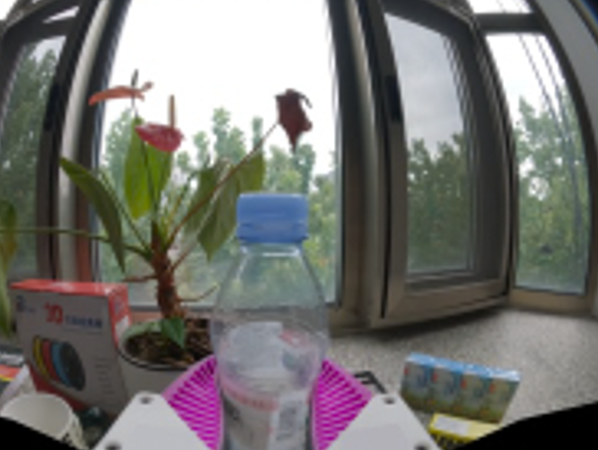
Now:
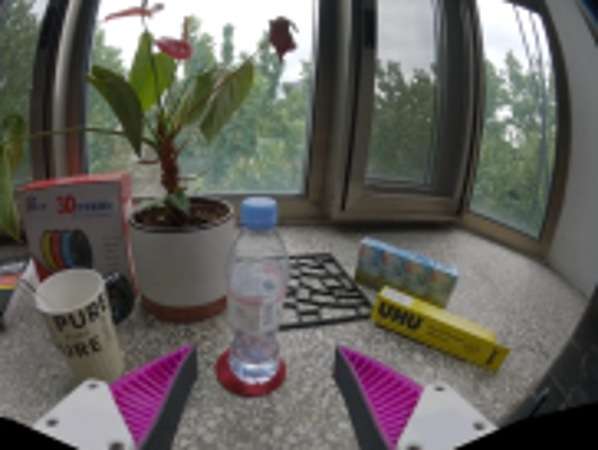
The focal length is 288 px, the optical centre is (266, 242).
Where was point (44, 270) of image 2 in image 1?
[37, 376]
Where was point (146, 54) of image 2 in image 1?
[138, 144]
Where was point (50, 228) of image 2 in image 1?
[40, 334]
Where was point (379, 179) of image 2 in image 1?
[421, 273]
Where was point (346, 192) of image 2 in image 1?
[386, 295]
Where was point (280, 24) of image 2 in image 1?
[289, 99]
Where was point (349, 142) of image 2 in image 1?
[386, 237]
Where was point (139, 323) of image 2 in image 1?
out of view
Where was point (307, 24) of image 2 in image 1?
[326, 104]
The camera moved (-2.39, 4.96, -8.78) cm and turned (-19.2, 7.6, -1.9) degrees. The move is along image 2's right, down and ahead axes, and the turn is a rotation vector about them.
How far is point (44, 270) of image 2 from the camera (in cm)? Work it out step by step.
Match in image 1: (37, 376)
Lens distortion: too large to triangulate
Estimated depth ≈ 40.6 cm
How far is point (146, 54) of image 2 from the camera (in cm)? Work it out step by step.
Match in image 1: (138, 144)
Lens distortion: too large to triangulate
Estimated depth ≈ 35.9 cm
